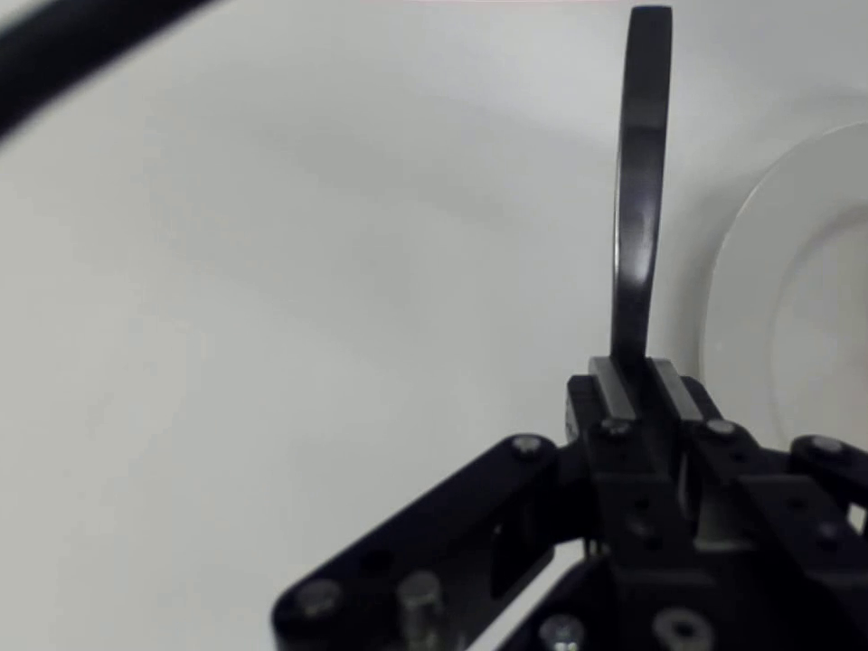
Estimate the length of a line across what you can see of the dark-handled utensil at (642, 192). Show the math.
True size ≈ 1.1 cm
Edges: (616, 191), (661, 194)
Size in pixels = √((661 − 616)² + (194 − 191)²) = 45 px
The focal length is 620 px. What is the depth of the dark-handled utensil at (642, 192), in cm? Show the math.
Distance = focal length × true size ÷ size in pixels = 620 × 1.1 ÷ 45 = 15.2 cm
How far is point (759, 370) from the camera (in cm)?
26.8
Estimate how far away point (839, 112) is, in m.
0.33
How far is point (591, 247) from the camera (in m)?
0.28
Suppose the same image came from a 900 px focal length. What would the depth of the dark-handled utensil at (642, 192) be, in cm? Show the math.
Distance = focal length × true size ÷ size in pixels = 900 × 1.1 ÷ 45 = 22.0 cm
